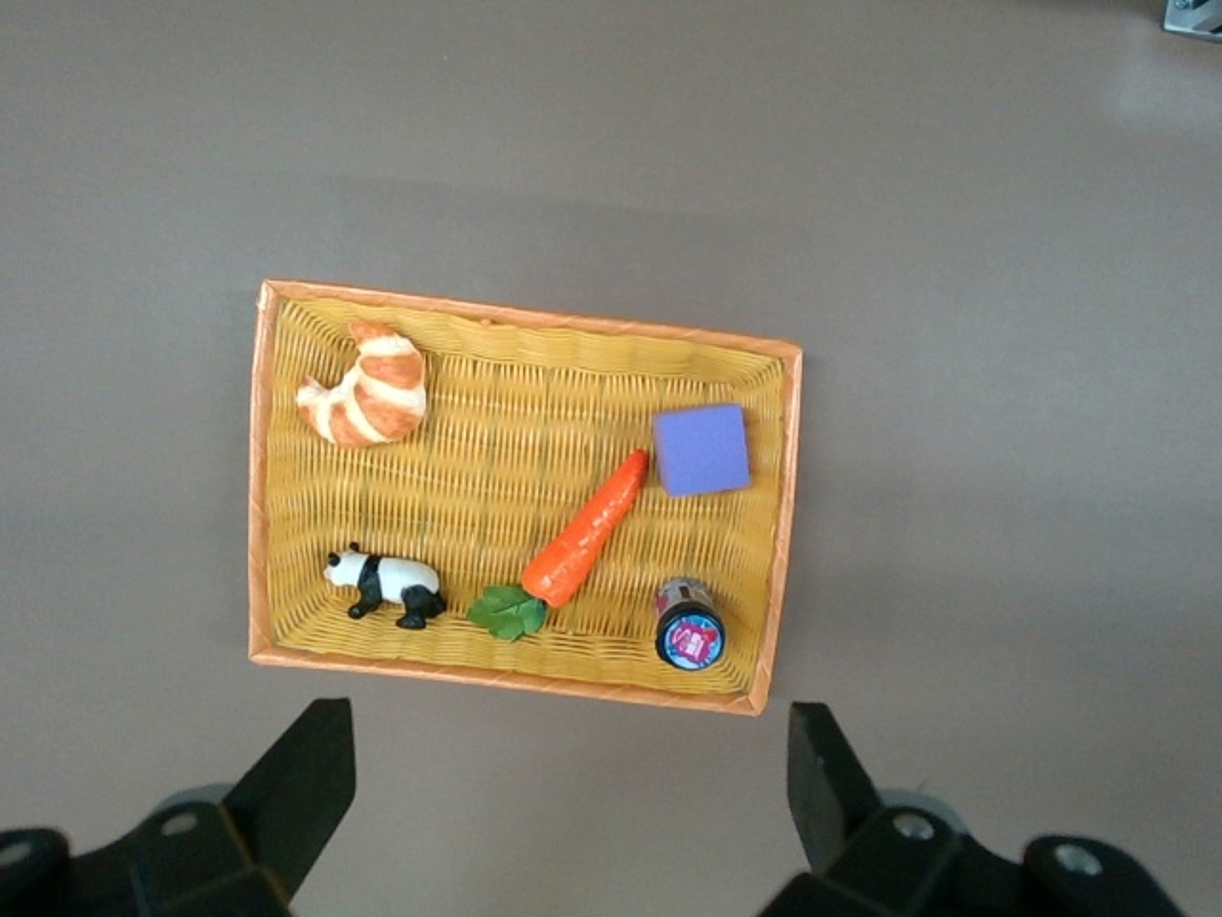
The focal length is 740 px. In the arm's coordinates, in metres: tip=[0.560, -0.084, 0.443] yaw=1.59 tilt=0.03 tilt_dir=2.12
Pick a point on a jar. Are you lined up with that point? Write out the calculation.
Jar: pixel (692, 627)
Going straight down, the gripper lands at: (590, 510)
Error right in the image ≈ 0.071 m
Error up in the image ≈ -0.080 m
Image right, in the arm's axes = (cos(yaw), sin(yaw)) = (cos(1.59), sin(1.59)) = (-0.019, 1.000)
Image up, in the arm's axes = (-sin(yaw), cos(yaw)) = (-1.000, -0.019)
Move = error right × image right + error up × image up = 0.071 × (-0.019, 1.000) + (-0.080) × (-1.000, -0.019) = (0.079, 0.073) m
Goal = tip + move = (0.560, -0.084) + (0.079, 0.073) = (0.639, -0.011) m
Length of the move = √(0.079² + 0.073²) = 0.108 m
Lined up (within 0.02 m)? 0.108 ≥ 0.02, so no
